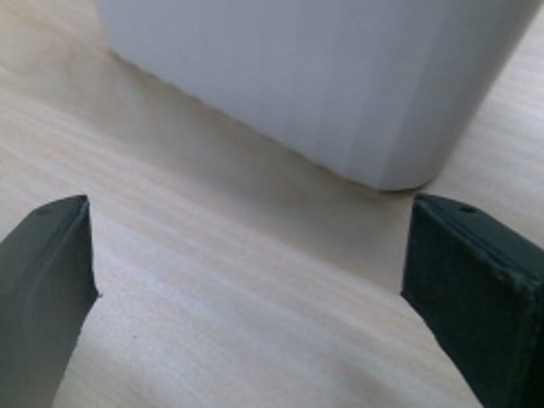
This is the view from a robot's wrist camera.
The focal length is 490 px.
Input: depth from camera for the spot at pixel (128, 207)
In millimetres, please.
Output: 155 millimetres or so.
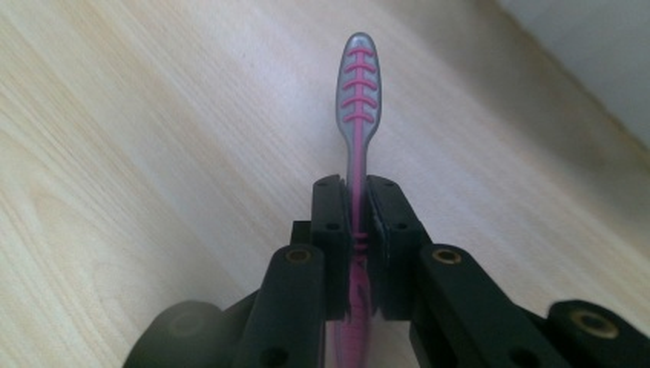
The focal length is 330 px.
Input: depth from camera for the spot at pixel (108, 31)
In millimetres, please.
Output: 140 millimetres or so.
